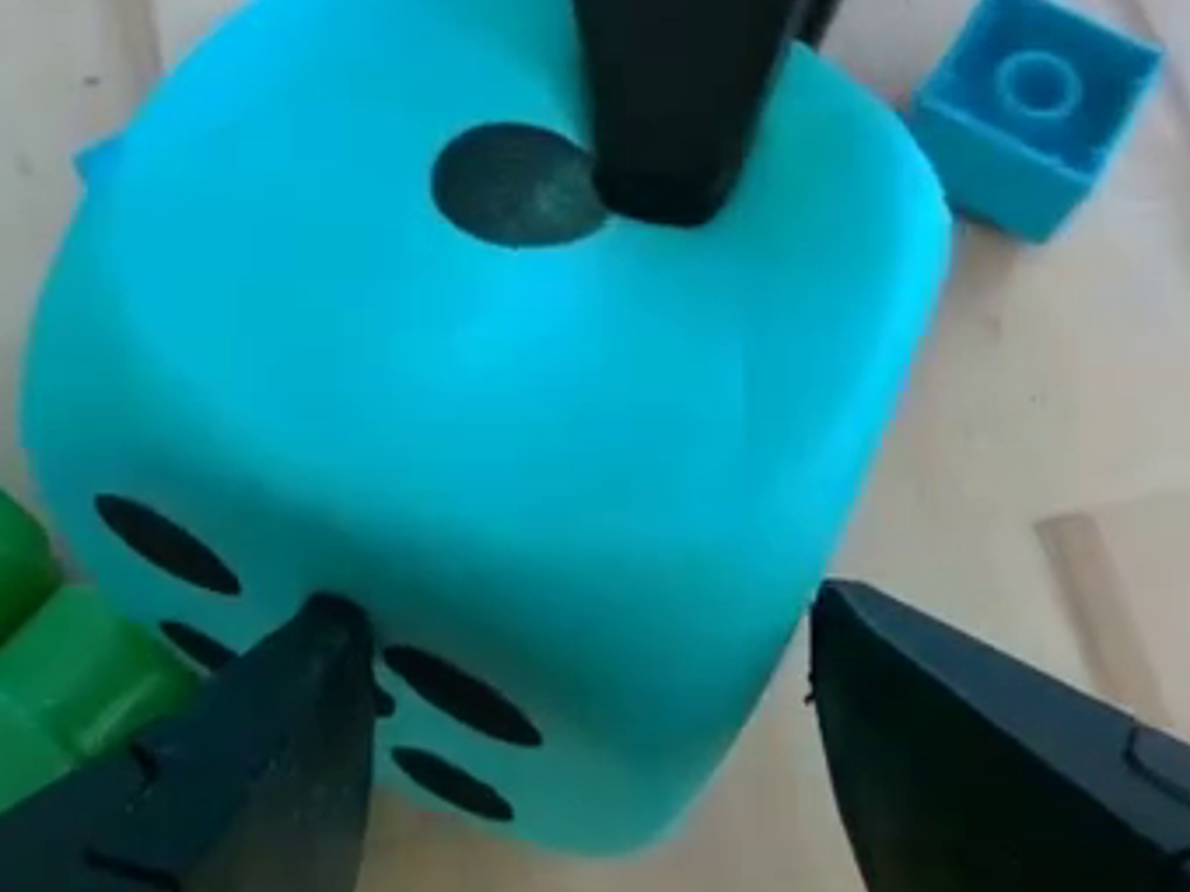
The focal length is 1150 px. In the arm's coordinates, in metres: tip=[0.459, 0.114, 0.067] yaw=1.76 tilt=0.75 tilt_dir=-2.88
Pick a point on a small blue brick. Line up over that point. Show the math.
Small blue brick: pixel (1044, 78)
Going straight down, the gripper lands at: (622, 654)
Offset right in the picture ≈ 0.076 m
Offset up in the picture ≈ 0.110 m
Picture right, in the arm's axes = (cos(yaw), sin(yaw)) = (cos(1.76), sin(1.76)) = (-0.188, 0.982)
Picture up, in the arm's axes = (-sin(yaw), cos(yaw)) = (-0.982, -0.188)
Move = offset right × picture right + offset up × picture up = 0.076 × (-0.188, 0.982) + 0.110 × (-0.982, -0.188) = (-0.122, 0.054) m
Target = tip + move = (0.459, 0.114) + (-0.122, 0.054) = (0.337, 0.168) m
Length of the move = √((-0.122)² + 0.054²) = 0.133 m
Lined up before moving (within 0.02 m)? 0.133 ≥ 0.02, so no
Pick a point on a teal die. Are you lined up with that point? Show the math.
Teal die: pixel (428, 393)
Going straight down, the gripper lands at: (622, 654)
Offset right in the picture ≈ -0.016 m
Offset up in the picture ≈ 0.017 m
Picture right, in the arm's axes = (cos(yaw), sin(yaw)) = (cos(1.76), sin(1.76)) = (-0.188, 0.982)
Picture up, in the arm's axes = (-sin(yaw), cos(yaw)) = (-0.982, -0.188)
Move = offset right × picture right + offset up × picture up = -0.016 × (-0.188, 0.982) + 0.017 × (-0.982, -0.188) = (-0.014, -0.019) m
Target = tip + move = (0.459, 0.114) + (-0.014, -0.019) = (0.445, 0.095) m
Length of the move = √((-0.014)² + (-0.019)²) = 0.024 m
Lined up (within 0.02 m)? 0.024 ≥ 0.02, so no
